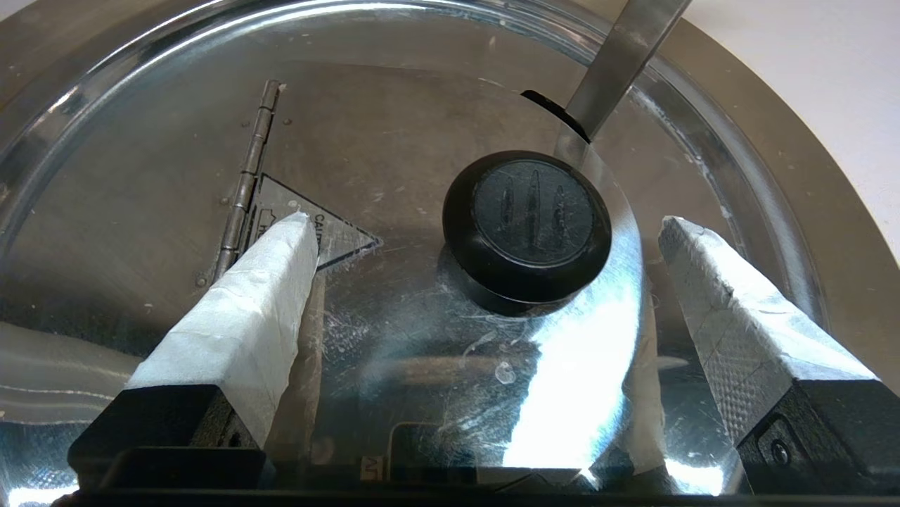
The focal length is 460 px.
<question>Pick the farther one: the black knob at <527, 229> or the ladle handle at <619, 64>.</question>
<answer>ladle handle</answer>
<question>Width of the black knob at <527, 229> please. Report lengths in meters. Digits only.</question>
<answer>0.043</answer>
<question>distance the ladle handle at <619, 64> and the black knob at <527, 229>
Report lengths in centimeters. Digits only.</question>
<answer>6.9</answer>
